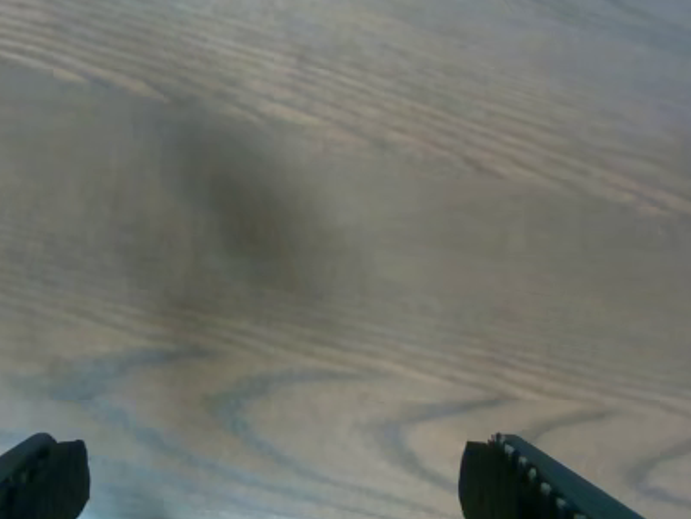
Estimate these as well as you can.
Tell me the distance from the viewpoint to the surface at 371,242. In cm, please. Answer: Roughly 42.6cm from the viewpoint.
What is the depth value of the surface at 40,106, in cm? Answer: 37.7cm.
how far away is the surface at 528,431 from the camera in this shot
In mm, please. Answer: It's roughly 415mm from the lens.
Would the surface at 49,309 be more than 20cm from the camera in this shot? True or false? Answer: True.
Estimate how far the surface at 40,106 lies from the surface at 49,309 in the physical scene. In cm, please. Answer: About 15.0cm apart.
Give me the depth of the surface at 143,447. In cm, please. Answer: It's 32.9cm away.
